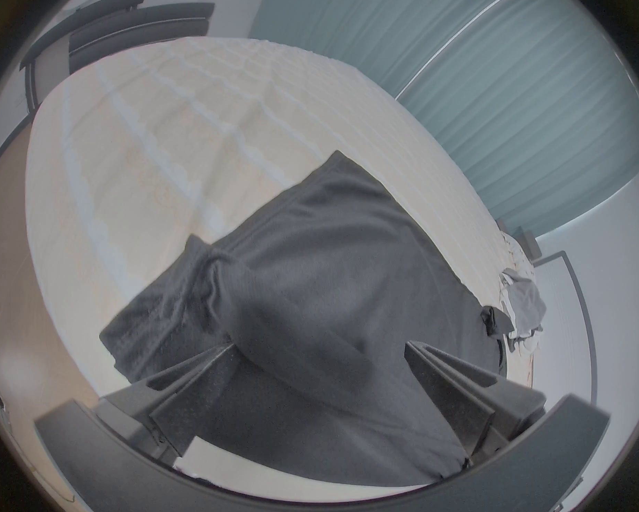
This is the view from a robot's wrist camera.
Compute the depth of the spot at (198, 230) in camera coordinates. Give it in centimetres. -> approx. 11.3 centimetres
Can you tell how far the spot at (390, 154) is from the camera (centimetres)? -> approx. 32.4 centimetres
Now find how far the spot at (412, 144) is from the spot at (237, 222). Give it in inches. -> approx. 22.4 inches
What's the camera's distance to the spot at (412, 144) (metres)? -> approx. 0.455 metres
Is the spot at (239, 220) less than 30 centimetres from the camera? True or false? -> true
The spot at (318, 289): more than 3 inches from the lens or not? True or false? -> true
